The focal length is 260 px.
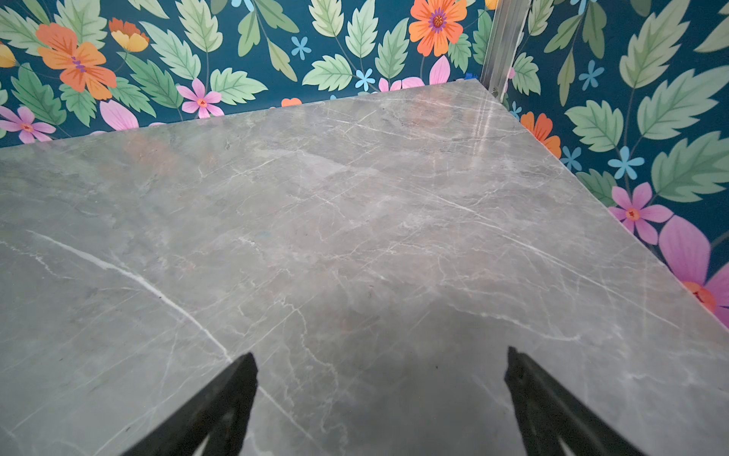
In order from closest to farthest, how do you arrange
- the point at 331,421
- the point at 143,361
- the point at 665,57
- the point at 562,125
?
the point at 331,421 < the point at 143,361 < the point at 665,57 < the point at 562,125

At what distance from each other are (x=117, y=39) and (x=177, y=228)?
28.1cm

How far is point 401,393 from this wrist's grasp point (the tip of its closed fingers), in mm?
75

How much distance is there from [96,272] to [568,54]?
1.758ft

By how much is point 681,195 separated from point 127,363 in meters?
0.456

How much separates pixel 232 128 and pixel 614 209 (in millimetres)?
488

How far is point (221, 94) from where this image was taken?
0.391 meters

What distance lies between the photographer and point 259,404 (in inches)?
5.96

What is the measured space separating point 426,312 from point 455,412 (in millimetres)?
55

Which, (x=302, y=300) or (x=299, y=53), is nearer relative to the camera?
(x=302, y=300)

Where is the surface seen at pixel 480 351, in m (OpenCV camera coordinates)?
(0.063, 0.079, 0.163)

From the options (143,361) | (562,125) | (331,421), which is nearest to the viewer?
(331,421)

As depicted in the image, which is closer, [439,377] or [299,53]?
[439,377]

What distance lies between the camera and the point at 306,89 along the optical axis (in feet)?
1.344

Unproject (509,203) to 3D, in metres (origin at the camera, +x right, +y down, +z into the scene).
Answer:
(0.119, -0.014, 0.241)

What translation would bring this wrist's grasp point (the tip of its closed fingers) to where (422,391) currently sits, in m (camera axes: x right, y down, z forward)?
(0.025, 0.045, 0.057)

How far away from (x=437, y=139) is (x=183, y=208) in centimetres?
28.7

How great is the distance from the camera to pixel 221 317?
0.610 feet

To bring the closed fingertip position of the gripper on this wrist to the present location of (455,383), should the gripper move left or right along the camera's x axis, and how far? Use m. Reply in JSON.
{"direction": "right", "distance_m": 0.045}

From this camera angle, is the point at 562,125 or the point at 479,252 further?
the point at 562,125

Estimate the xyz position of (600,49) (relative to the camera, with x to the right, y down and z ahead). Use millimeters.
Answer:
(237, -174, 278)

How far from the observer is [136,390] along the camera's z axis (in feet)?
0.522

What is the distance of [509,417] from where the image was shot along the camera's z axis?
71 mm

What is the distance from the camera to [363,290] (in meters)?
0.193

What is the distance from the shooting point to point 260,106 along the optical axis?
0.412 meters

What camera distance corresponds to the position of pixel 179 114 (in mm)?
399

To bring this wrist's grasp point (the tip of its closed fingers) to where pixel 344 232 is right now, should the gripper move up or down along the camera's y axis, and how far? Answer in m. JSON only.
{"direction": "up", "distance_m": 0.040}
